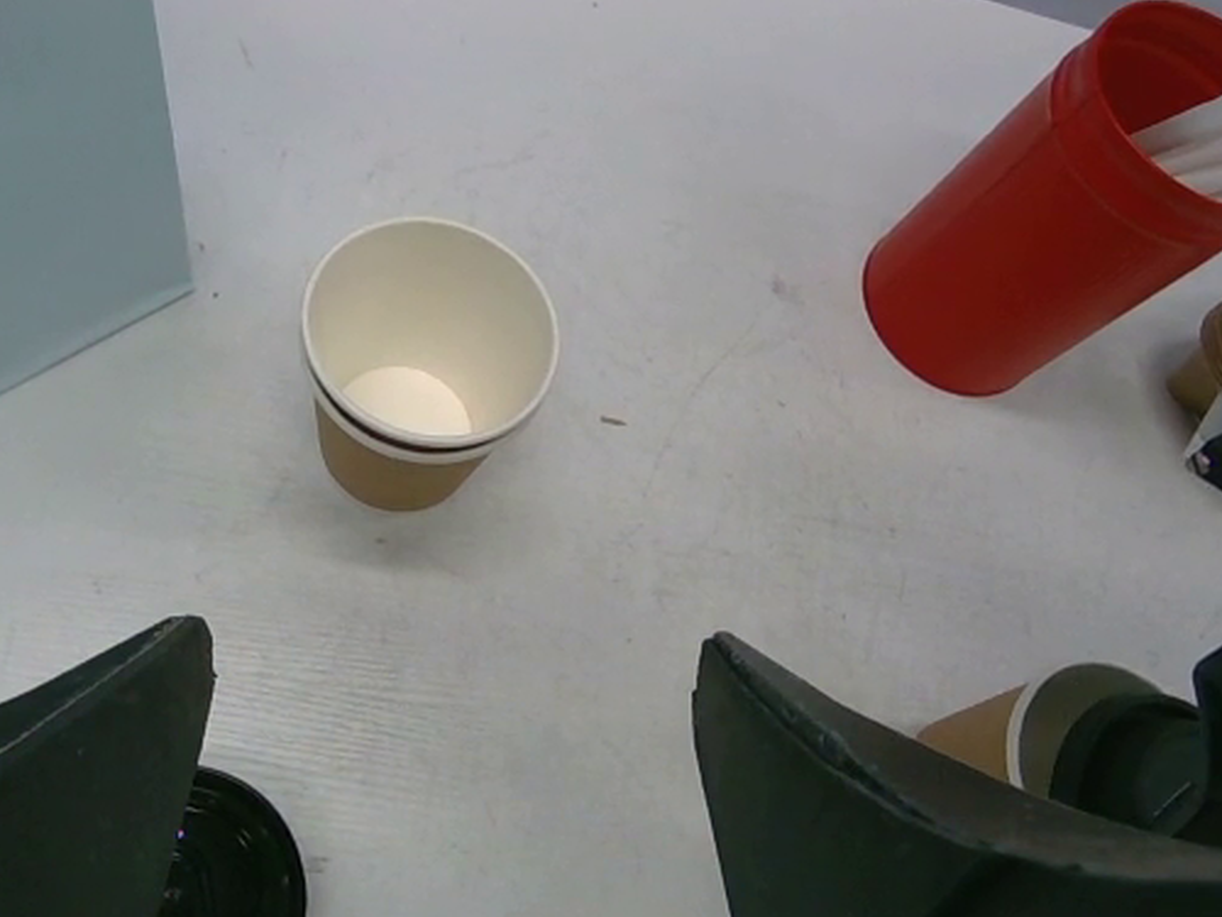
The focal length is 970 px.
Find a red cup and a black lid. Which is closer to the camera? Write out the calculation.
Red cup: pixel (1059, 226), depth ~ 39.3 cm
Black lid: pixel (233, 905), depth ~ 31.4 cm
Comparison: 31.4 < 39.3
Closer to the camera: black lid
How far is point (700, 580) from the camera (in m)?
0.430
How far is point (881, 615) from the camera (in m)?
0.444
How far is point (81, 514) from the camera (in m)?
0.380
